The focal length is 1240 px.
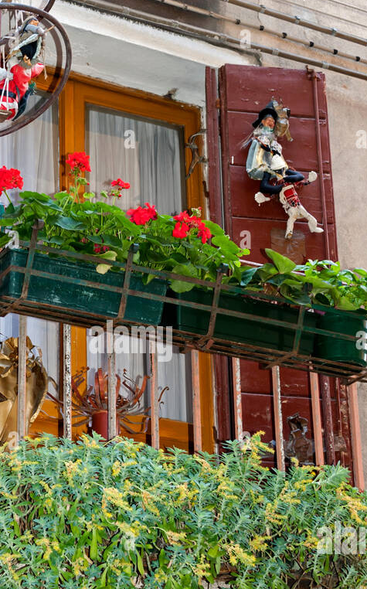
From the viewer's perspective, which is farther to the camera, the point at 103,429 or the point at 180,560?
the point at 103,429

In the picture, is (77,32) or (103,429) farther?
(77,32)

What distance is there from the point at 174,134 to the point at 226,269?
223cm

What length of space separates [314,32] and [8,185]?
3.18 m

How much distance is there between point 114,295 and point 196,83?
2.53 m

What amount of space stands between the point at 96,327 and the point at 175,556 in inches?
50.8

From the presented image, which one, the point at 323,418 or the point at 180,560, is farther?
the point at 323,418

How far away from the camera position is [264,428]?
6168mm

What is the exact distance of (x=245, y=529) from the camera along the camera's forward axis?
4.80 m

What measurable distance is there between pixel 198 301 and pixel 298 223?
145 cm

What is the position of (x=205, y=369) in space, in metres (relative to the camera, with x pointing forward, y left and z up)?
(6.78, -0.12, -0.41)

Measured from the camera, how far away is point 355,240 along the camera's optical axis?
7206 millimetres

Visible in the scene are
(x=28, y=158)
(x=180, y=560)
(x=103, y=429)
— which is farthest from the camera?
(x=28, y=158)

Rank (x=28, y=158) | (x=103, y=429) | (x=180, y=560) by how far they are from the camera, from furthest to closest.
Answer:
(x=28, y=158) → (x=103, y=429) → (x=180, y=560)

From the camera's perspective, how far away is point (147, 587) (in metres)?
4.58

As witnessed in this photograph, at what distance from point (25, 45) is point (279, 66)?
101 inches

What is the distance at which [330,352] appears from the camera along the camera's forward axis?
5.67m

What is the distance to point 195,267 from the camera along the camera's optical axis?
546cm

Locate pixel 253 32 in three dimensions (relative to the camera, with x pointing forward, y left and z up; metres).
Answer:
(7.52, -0.41, 1.55)

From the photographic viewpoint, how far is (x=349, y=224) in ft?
23.8

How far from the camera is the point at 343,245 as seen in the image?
23.5 ft

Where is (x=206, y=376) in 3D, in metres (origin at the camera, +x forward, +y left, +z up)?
(6.78, -0.13, -0.45)

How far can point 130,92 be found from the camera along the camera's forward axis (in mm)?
7488
